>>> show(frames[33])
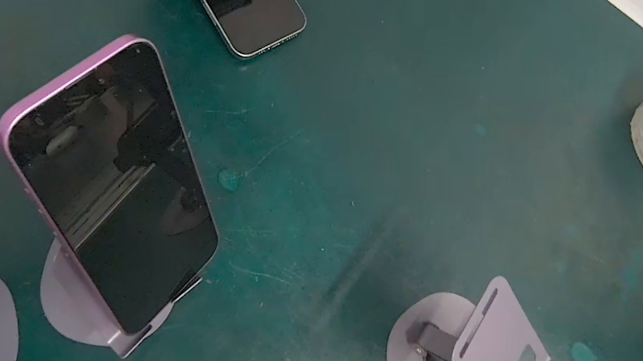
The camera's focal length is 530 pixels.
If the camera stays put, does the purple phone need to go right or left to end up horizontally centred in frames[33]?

right

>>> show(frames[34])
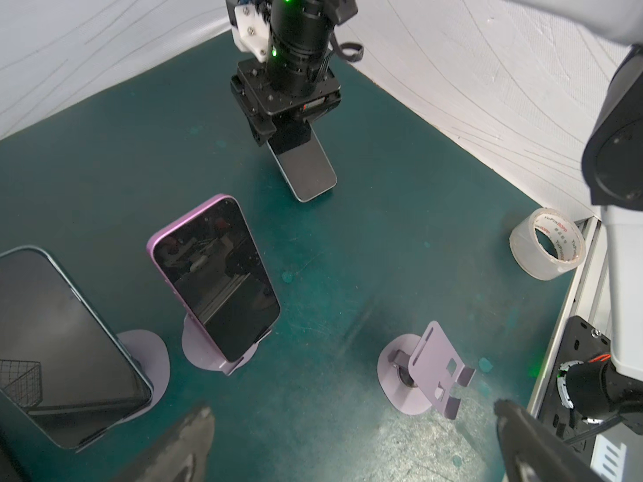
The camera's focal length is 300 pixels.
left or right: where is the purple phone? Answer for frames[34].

left

